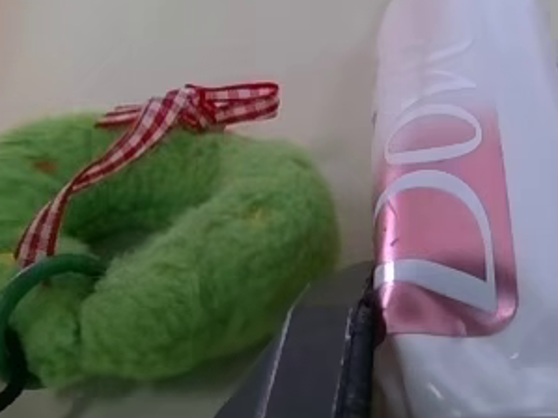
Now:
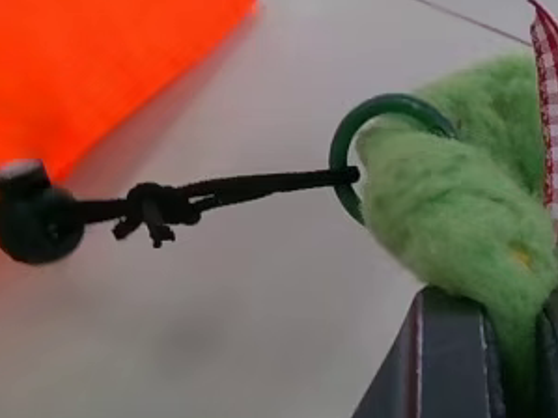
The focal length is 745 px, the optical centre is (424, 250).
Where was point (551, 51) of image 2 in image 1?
moved
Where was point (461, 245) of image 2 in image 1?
moved
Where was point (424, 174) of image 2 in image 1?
moved
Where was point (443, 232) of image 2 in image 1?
moved
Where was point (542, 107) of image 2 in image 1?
moved
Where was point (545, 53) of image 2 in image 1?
moved
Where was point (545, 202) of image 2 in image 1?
moved
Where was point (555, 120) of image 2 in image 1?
moved
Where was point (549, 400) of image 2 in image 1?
on the gripper
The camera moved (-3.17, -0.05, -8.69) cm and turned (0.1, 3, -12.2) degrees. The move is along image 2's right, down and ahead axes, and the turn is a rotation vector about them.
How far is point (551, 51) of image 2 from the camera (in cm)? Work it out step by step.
In image 1: it moved, so can't triangulate
Depth ≈ 11.4 cm
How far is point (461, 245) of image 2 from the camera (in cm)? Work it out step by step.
In image 1: it moved, so can't triangulate
Depth ≈ 8.1 cm
